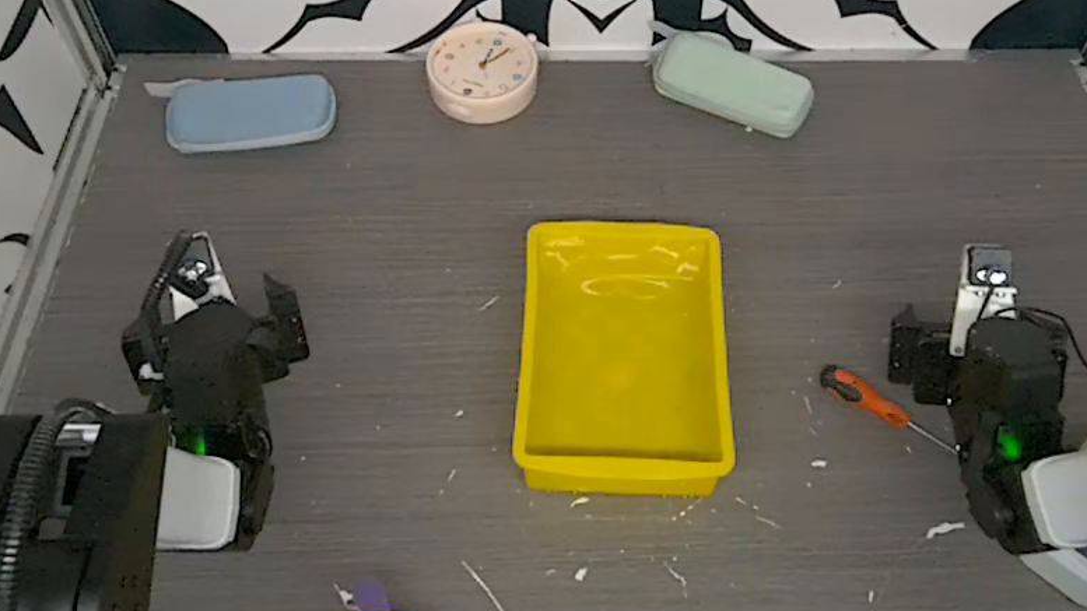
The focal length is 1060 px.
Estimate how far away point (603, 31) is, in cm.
125.9
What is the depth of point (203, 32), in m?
1.253
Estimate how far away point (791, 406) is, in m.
0.962
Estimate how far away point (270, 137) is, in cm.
116.0
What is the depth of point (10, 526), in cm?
43.8
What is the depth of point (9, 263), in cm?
111.3
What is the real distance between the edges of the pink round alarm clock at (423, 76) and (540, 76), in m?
0.131
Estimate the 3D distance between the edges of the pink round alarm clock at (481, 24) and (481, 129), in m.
0.134
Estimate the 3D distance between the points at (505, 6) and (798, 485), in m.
0.618
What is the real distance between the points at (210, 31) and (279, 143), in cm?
19.8
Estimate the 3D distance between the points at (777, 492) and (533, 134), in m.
0.466
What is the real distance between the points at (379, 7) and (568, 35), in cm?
22.2
